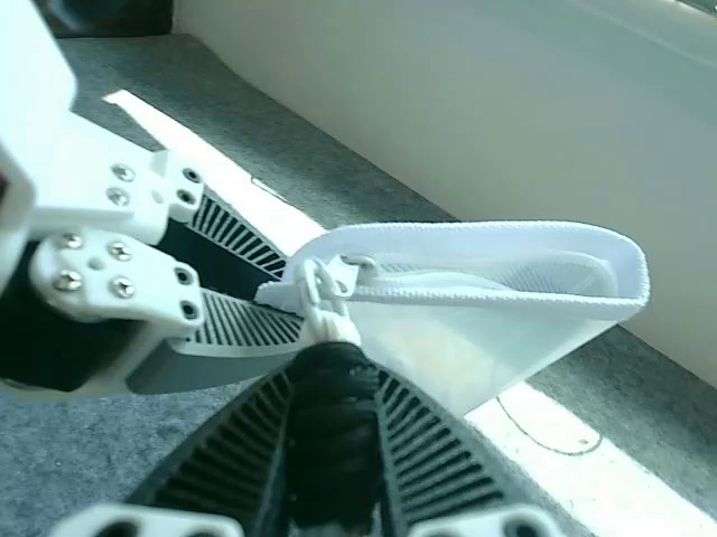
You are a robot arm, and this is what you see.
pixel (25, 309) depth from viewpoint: 4.3in
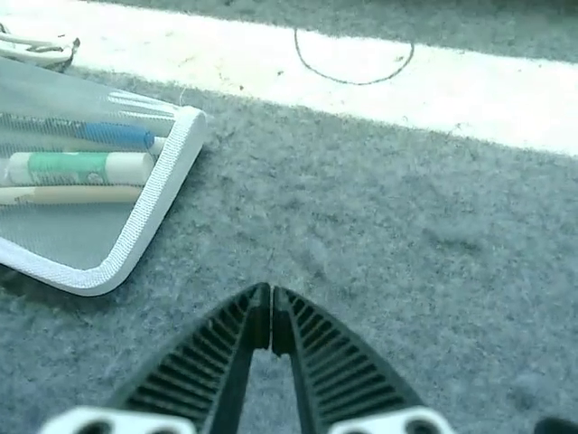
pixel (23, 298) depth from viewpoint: 8.8in
